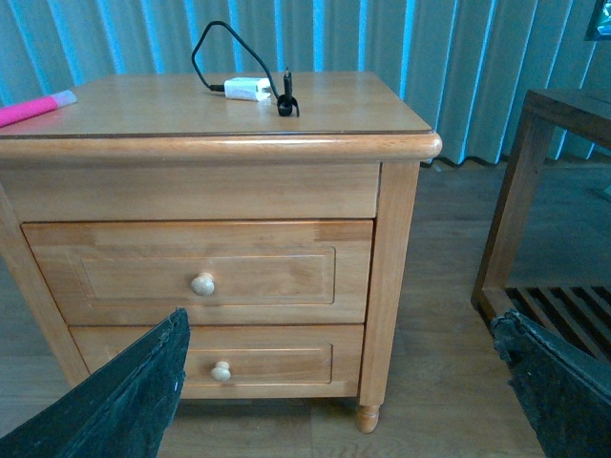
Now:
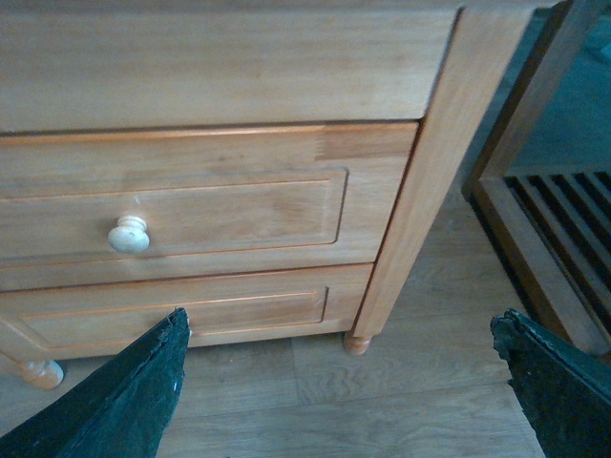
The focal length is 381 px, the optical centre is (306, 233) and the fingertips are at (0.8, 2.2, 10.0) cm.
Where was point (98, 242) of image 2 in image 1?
[183, 290]
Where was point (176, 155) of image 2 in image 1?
[237, 235]
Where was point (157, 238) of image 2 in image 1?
[218, 290]
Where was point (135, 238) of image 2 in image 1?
[207, 284]
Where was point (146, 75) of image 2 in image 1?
[228, 193]
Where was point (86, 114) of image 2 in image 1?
[195, 211]
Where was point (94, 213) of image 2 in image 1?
[186, 269]
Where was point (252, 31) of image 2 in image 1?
[279, 173]
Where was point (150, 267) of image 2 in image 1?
[210, 314]
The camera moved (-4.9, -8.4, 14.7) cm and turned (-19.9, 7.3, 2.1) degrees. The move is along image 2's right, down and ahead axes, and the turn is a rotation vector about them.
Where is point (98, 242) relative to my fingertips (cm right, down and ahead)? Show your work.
Match in image 1: (183, 290)
Lens distortion: small
Corrected for the turn = (183, 290) rotated by (19.9, -7.3, -2.1) degrees = (125, 161)
Parallax in y = 161 - 242 = -81 px
Pixels from centre = 161 - 233 = -72 px
Depth = (focal length * move down - pixels from centre * move ahead) / parallax = (381 * (-8.4) - (-72) * 14.7) / (-81) = (-3200.4 - (-1058.4)) / (-81) = -2142 / (-81) = 26.4 cm
Right of the camera = (x - centre x) * depth / focal length = (98 - 306) * 26.4 / 381 = -14.4 cm
Down from the camera = (y - centre y) * depth / focal length = (242 - 233) * 26.4 / 381 = 0.6 cm
Offset = (right, down, depth) - fingertips = (-14.4, 0.6, 26.4) - (0.8, 2.2, 10.0) = (-15.2, -1.6, 16.4) cm
Would closing now pinch that exact spot? no
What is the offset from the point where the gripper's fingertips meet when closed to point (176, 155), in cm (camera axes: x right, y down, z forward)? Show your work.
Match in image 1: (237, 235)
Lens distortion: small
Corrected for the turn = (237, 235) rotated by (19.9, -7.3, -2.1) degrees = (176, 99)
Parallax in y = 99 - 155 = -56 px
Pixels from centre = 99 - 233 = -134 px
Depth = (focal length * move down - pixels from centre * move ahead) / parallax = (381 * (-8.4) - (-134) * 14.7) / (-56) = (-3200.4 - (-1969.8)) / (-56) = -1230.6 / (-56) = 22.0 cm
Right of the camera = (x - centre x) * depth / focal length = (176 - 306) * 22.0 / 381 = -7.5 cm
Down from the camera = (y - centre y) * depth / focal length = (155 - 233) * 22.0 / 381 = -4.5 cm
Offset = (right, down, depth) - fingertips = (-7.5, -4.5, 22.0) - (0.8, 2.2, 10.0) = (-8.3, -6.7, 12.0) cm
Would closing now pinch that exact spot? no
